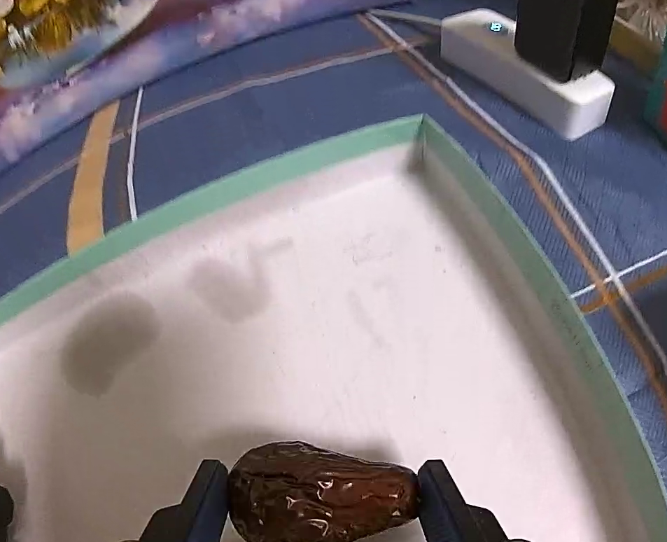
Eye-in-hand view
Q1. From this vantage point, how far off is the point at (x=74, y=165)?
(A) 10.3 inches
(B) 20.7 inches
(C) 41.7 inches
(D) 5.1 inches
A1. A

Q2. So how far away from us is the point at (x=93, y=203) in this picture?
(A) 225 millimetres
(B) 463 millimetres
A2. A

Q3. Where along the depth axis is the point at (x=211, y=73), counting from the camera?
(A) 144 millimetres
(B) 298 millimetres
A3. B

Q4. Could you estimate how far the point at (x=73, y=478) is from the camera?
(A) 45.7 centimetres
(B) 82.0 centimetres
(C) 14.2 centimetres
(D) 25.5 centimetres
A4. C

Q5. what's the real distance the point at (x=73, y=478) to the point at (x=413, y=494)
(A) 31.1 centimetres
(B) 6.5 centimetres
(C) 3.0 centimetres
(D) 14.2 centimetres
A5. D

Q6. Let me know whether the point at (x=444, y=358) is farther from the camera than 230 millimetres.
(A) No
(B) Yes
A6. A

